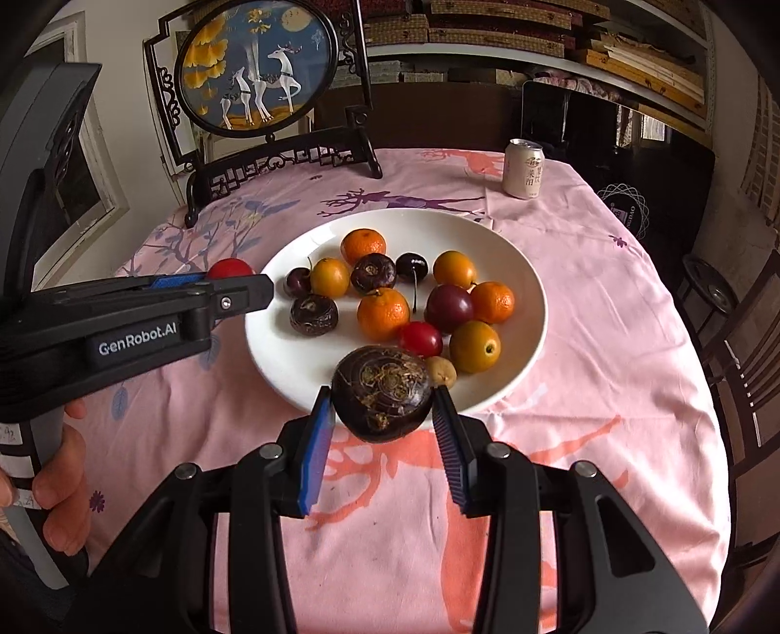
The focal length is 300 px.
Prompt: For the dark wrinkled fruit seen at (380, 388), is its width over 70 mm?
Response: Nope.

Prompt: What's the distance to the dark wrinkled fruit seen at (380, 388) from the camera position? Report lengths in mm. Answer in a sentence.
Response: From the lens, the dark wrinkled fruit seen at (380, 388) is about 109 mm away.

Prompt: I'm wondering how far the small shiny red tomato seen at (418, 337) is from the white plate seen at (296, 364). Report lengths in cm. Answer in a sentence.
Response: Going straight from the white plate seen at (296, 364) to the small shiny red tomato seen at (418, 337) covers 9.7 cm.

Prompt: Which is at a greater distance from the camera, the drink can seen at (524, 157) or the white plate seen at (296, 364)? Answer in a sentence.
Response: Comparing the drink can seen at (524, 157) with the white plate seen at (296, 364), the object at greater depth is the drink can.

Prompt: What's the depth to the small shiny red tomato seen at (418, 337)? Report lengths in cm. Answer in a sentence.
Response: The estimated depth of the small shiny red tomato seen at (418, 337) from the camera is 21.0 cm.

